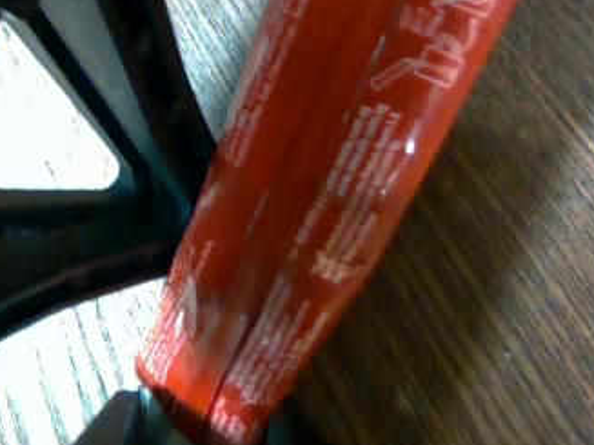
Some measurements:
### How far into the scene is pixel (545, 211), counting from the camera?
Approx. 0.092 meters.

### How far is pixel (71, 184) from me, looking through this camera?
Approx. 0.120 meters.

### Is pixel (291, 211) located more distant from the camera compared to pixel (4, 431)? Write 1 for yes and 0 for no.
0

### How far is pixel (413, 244) from where the picture was taken?
Approx. 0.097 meters.

### What distance separates pixel (320, 333) from the camera?
Approx. 0.081 meters.

### Depth estimate for pixel (9, 424), please.
Approx. 0.118 meters.

### Tell me the distance between pixel (413, 244) and pixel (545, 211).
Approx. 0.019 meters.

### distance pixel (71, 184) and pixel (4, 431)
Approx. 0.055 meters.

